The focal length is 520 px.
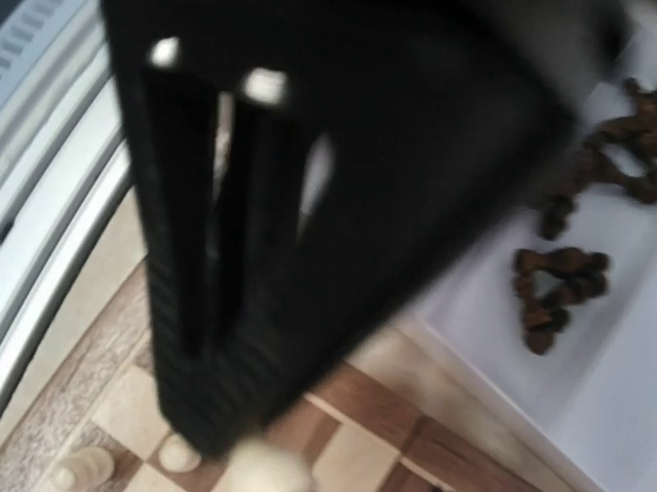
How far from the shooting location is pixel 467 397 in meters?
0.252

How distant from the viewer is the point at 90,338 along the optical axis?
21.6cm

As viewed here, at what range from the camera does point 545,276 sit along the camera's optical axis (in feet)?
0.892

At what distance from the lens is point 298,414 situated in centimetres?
21.7

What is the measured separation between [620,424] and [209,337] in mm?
258

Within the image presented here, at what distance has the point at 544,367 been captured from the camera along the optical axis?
0.259m

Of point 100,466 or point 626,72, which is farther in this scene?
point 626,72

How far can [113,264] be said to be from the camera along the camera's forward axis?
9.85 inches

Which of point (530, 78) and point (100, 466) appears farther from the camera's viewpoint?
point (100, 466)

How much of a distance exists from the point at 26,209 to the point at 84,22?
0.123 meters

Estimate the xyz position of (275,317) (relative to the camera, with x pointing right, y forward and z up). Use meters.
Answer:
(-0.006, 0.067, -0.009)

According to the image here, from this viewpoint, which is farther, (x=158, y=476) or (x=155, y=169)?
(x=158, y=476)

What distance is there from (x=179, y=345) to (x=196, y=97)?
0.133 feet

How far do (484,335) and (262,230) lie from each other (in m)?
0.194

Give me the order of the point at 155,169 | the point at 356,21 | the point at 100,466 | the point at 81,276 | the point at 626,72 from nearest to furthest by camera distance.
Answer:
the point at 356,21 < the point at 155,169 < the point at 100,466 < the point at 81,276 < the point at 626,72

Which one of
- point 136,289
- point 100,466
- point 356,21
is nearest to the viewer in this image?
point 356,21

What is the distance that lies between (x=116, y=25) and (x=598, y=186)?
0.986ft

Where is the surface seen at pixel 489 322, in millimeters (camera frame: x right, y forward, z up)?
(86, 263, -39)

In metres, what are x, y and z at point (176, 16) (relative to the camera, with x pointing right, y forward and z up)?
(-0.019, 0.063, 0.030)

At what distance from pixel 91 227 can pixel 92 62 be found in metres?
0.102

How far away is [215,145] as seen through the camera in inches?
3.45

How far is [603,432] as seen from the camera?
0.253m

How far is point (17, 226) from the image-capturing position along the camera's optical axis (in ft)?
0.814
